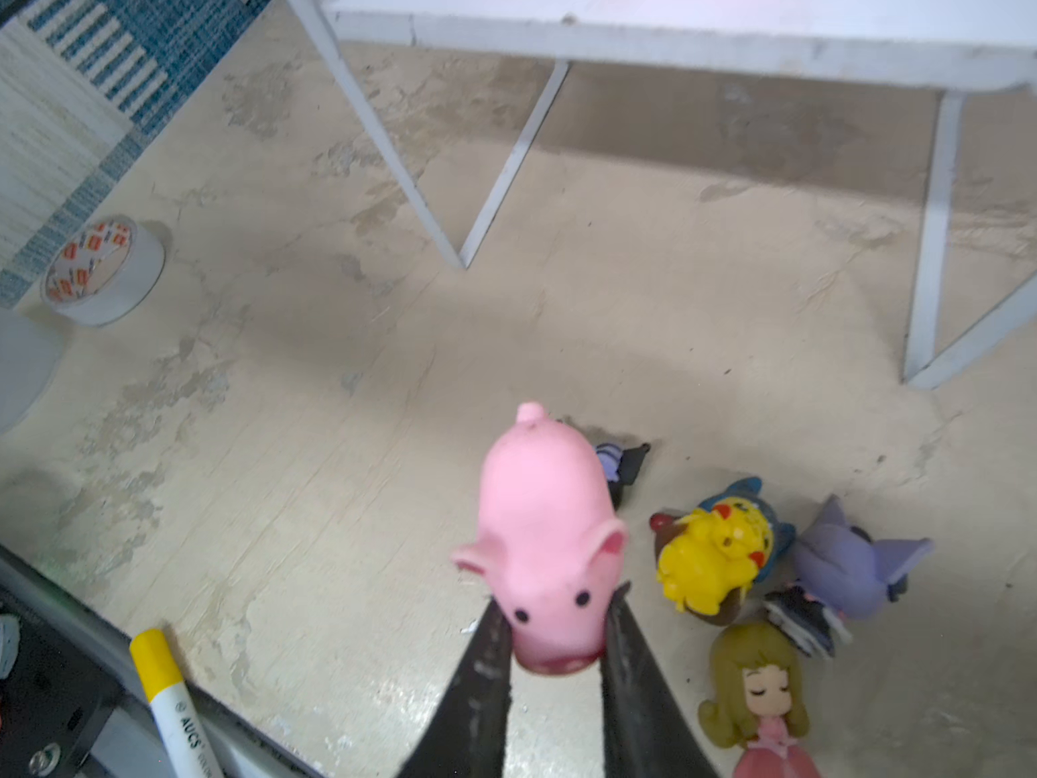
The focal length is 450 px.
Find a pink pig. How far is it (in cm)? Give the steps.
Position in the image: (545, 552)
Opposite edges: (477, 524), (622, 558)
Size in the image = √((622 − 477)² + (558 − 524)²) = 149 px
Actual size ≈ 2.9 cm
Distance from the camera = focal length × actual size ÷ size in the image = 450 × 2.9 ÷ 149 = 8.8 cm
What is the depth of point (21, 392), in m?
0.352
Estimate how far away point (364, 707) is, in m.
0.229
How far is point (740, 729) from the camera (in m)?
0.175
